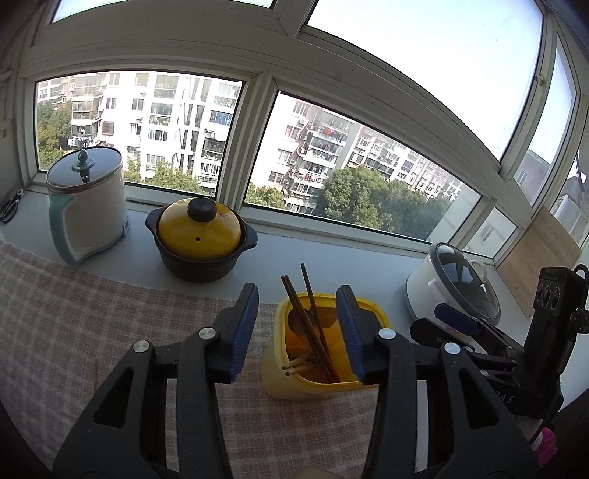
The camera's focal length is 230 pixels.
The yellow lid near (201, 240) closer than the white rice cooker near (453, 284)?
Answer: Yep.
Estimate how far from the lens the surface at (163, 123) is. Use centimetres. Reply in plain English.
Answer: The depth of the surface at (163, 123) is 38.5 centimetres.
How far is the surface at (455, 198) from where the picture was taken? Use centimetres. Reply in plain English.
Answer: The range from the camera to the surface at (455, 198) is 66.2 centimetres.
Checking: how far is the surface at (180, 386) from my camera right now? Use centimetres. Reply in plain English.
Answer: Judging by eye, the surface at (180, 386) is 4.9 centimetres from the camera.
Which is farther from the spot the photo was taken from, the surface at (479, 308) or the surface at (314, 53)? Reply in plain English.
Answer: Of the surface at (479, 308) and the surface at (314, 53), the one farther from the camera is the surface at (479, 308).
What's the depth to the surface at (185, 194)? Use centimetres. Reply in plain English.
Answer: The distance between the lens and the surface at (185, 194) is 49.7 centimetres.
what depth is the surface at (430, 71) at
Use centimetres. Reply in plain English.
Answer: The distance from the camera to the surface at (430, 71) is 38.0 centimetres.
